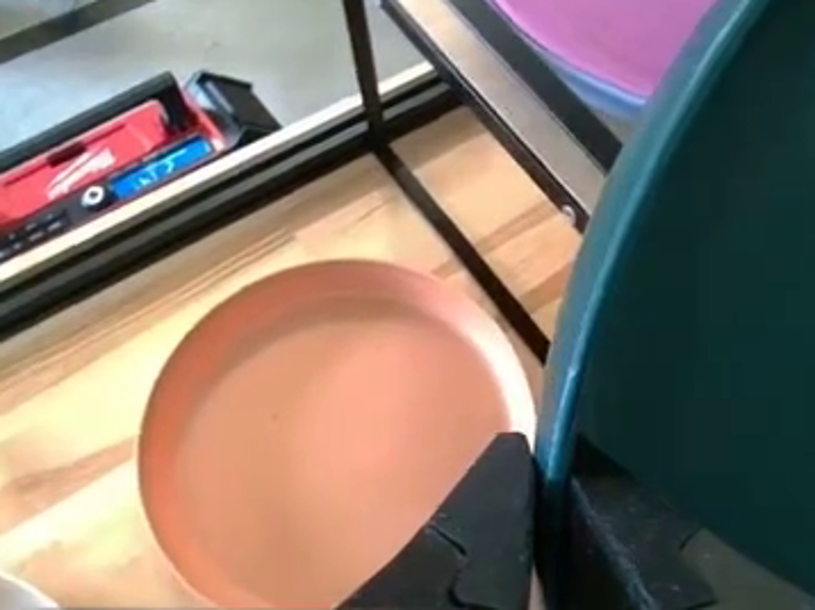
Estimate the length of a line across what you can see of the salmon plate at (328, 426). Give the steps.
True size ≈ 18.8 cm
Edges: (169, 557), (458, 287)
Apparent size = sqrt((458 - 169)^2 + (557 - 287)^2) = 396 px
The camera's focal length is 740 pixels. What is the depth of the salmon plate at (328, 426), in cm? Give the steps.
Depth = focal length * true size / apparent size = 740 * 18.8 / 396 = 35.1 cm
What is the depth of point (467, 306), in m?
0.385
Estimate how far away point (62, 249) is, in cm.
38.6
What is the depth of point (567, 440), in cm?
9.1
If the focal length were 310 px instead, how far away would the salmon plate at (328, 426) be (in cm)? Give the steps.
Depth = focal length * true size / apparent size = 310 * 18.8 / 396 = 14.7 cm
